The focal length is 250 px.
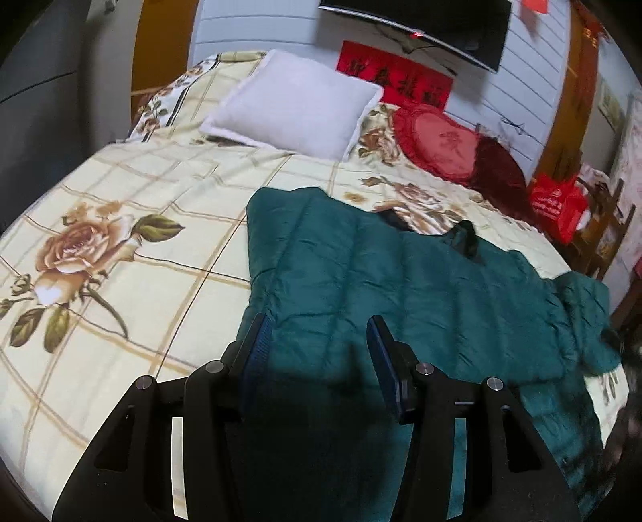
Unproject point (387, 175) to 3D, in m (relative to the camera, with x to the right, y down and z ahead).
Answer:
(0.168, -0.215, 0.561)

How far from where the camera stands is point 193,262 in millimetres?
235

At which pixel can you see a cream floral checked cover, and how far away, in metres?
(120,224), 0.251 metres

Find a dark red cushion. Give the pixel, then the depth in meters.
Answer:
(501,172), 0.849 meters

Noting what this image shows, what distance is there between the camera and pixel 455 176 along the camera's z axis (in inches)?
32.35

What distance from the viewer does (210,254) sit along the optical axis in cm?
24.9

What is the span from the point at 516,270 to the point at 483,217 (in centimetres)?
28.2

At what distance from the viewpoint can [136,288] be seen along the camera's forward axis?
0.630ft

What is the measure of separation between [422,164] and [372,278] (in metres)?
0.85

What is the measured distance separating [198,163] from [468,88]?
1100 mm

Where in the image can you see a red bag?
[557,205]

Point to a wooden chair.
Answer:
(606, 232)

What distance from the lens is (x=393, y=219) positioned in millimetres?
323

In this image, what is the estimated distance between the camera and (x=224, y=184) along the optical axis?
367mm

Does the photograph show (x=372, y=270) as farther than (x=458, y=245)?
No

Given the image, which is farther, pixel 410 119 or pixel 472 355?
pixel 410 119

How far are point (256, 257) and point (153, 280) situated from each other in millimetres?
118

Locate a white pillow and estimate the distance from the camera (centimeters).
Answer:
[297,109], 53.9 centimeters

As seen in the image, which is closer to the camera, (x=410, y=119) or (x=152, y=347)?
(x=152, y=347)

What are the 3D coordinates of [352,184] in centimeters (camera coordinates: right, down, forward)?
(6.8, -15.5, 46.4)

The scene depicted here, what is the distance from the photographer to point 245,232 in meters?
0.29

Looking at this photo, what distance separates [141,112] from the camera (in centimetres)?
52.3
